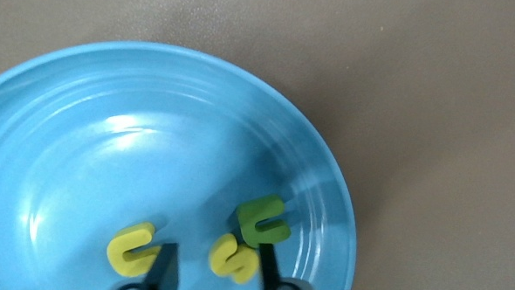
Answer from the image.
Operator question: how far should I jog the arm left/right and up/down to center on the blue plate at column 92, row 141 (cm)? Left by 5.8 cm and up by 5.9 cm
